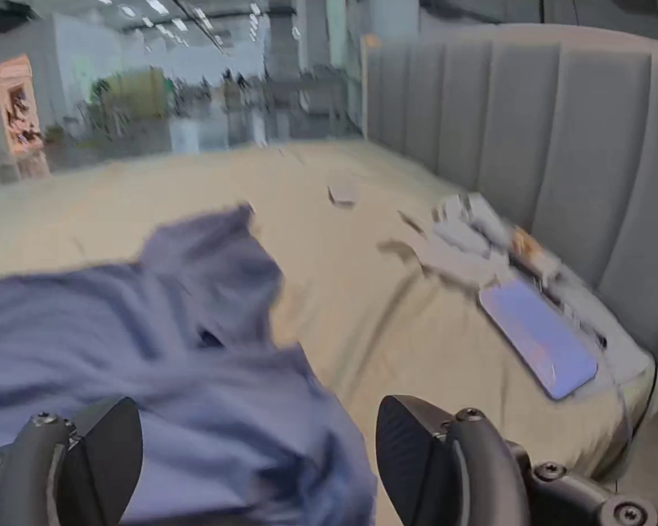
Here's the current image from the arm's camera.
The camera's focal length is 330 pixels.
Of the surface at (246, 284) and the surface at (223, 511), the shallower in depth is the surface at (223, 511).
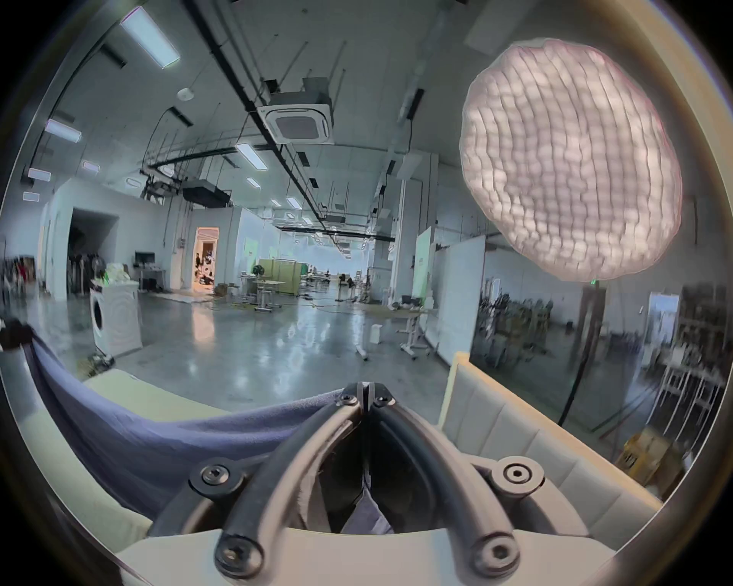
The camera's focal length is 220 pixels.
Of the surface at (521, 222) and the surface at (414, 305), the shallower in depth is the surface at (521, 222).
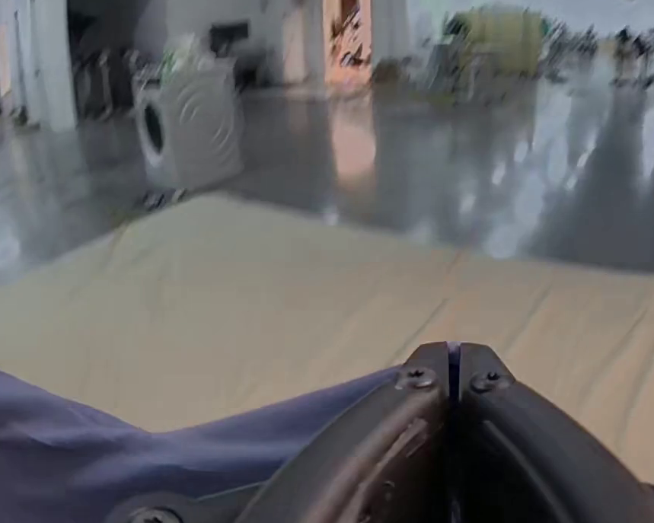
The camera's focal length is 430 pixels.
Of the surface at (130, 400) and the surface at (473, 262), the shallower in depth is the surface at (130, 400).
